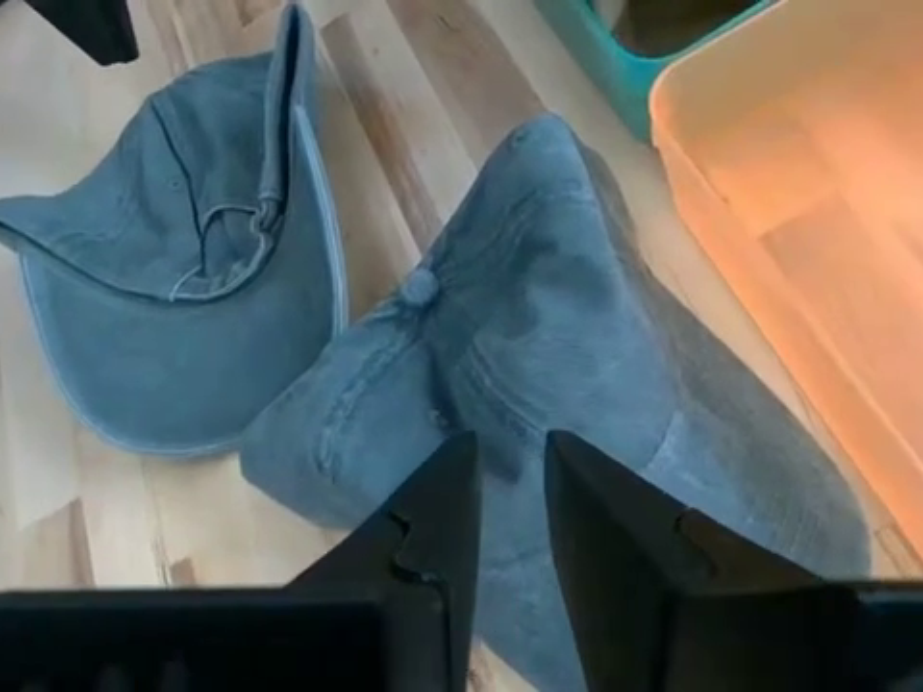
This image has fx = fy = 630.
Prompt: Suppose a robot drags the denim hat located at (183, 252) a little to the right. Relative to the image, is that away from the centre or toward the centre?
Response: Toward the centre

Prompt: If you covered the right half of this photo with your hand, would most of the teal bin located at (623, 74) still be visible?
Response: No

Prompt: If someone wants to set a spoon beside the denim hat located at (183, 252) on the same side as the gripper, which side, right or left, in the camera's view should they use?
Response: Right

